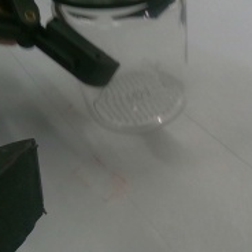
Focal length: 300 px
Find which of the spot at pixel (143, 193) and the spot at pixel (59, 80) lies farther from the camera.
[a] the spot at pixel (143, 193) [b] the spot at pixel (59, 80)

[b]

Tell me how far into the scene the spot at pixel (241, 210) sits, measured from the camera.
[a] 13.3 cm [b] 21.0 cm [c] 33.2 cm

[b]

Which one is deeper in the image, the spot at pixel (250, 26) or the spot at pixel (78, 177)?
[a] the spot at pixel (250, 26) [b] the spot at pixel (78, 177)

[a]

Please identify which of the spot at pixel (132, 158) and the spot at pixel (210, 212) is nearest the camera.
[a] the spot at pixel (210, 212) [b] the spot at pixel (132, 158)

[a]

Estimate the true distance between the spot at pixel (143, 193) and the spot at pixel (132, 158).
[a] 3.7 cm [b] 2.4 cm

[a]

How far would I have to move to get from the spot at pixel (59, 80) to the spot at pixel (210, 212) in a straight line?
[a] 22.4 cm [b] 224.0 cm [c] 48.2 cm [d] 103.9 cm

[a]

